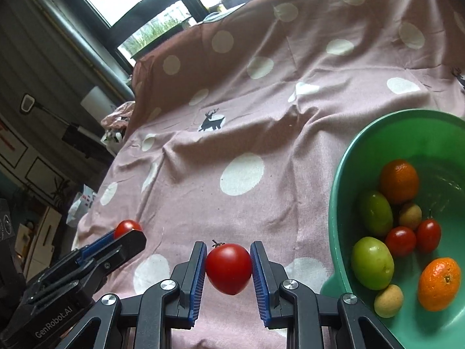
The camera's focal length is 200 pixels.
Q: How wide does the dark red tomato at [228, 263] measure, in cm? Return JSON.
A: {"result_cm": 2.7}
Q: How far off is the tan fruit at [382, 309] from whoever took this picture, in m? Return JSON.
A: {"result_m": 0.101}
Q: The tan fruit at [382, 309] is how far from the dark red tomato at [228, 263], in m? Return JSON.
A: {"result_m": 0.128}
